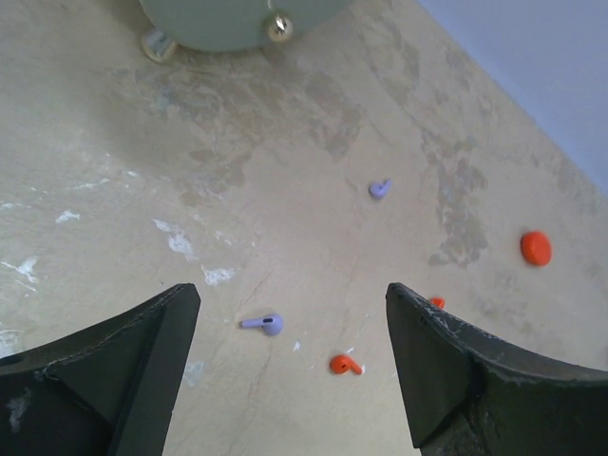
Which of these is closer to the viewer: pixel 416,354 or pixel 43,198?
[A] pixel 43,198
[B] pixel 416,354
B

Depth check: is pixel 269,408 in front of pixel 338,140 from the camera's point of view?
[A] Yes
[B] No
A

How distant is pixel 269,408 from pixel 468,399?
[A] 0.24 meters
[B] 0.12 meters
A

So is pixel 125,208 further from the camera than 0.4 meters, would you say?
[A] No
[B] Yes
A

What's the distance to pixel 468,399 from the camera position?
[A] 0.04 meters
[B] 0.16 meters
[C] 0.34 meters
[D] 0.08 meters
D

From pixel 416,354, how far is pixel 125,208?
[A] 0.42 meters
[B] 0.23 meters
B

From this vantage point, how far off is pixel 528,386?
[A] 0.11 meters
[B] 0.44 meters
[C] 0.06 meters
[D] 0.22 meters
C

